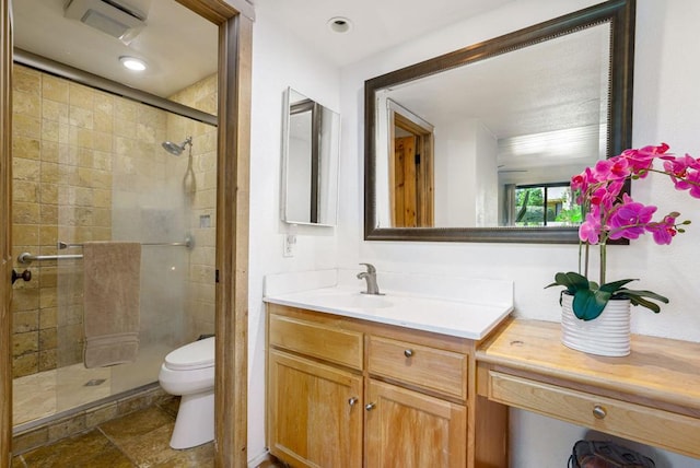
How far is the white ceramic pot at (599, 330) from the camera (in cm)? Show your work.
Opposite edges: (560, 324), (630, 324)
Actual size ≈ 21.7 cm
Size in the image = 630 - 560 = 70 px
Focal length ≈ 330 px
Distance from the camera = focal length · actual size / size in the image = 330 · 21.7 / 70 = 102.3 cm
